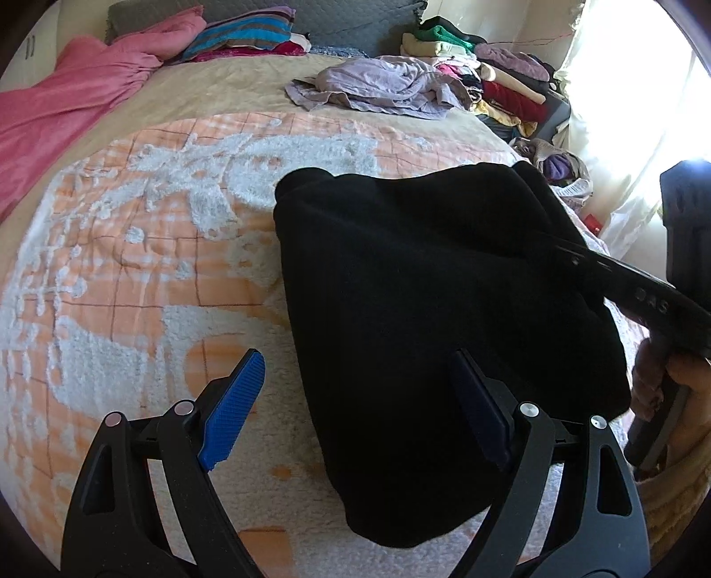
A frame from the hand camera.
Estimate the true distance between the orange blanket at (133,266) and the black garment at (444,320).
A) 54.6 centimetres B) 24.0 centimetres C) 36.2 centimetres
B
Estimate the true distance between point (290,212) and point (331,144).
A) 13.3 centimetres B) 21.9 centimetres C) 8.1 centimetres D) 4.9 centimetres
B
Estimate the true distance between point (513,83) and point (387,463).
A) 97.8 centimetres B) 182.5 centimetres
B
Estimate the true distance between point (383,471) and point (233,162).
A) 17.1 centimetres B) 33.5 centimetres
B
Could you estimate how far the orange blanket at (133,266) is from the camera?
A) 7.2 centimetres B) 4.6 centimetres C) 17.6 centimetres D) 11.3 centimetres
C
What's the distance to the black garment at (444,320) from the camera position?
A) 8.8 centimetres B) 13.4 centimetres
B
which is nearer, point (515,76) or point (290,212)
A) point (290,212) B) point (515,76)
A
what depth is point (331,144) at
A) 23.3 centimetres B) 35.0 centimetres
B
